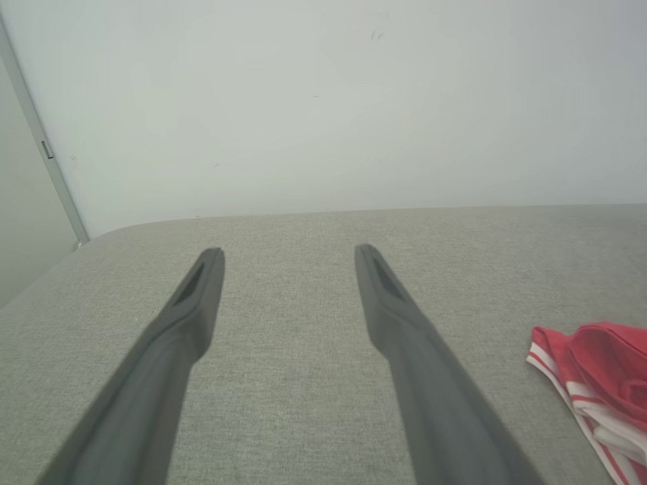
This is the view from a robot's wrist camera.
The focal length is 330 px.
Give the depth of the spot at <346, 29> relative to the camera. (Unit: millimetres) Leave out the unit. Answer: 555
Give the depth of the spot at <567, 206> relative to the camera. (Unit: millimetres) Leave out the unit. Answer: 502
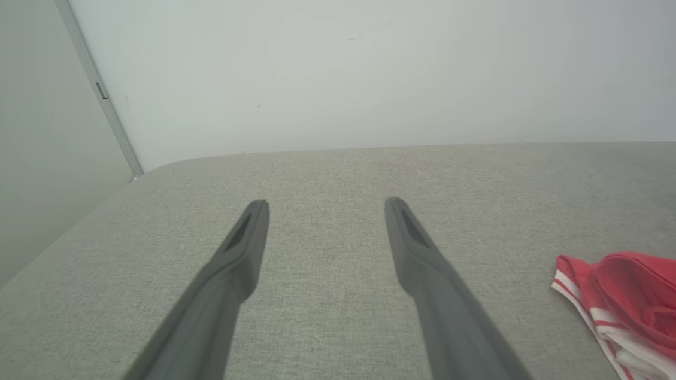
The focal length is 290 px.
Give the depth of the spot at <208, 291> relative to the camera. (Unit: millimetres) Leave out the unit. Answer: 71
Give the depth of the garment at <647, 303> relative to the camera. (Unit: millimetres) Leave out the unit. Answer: 170
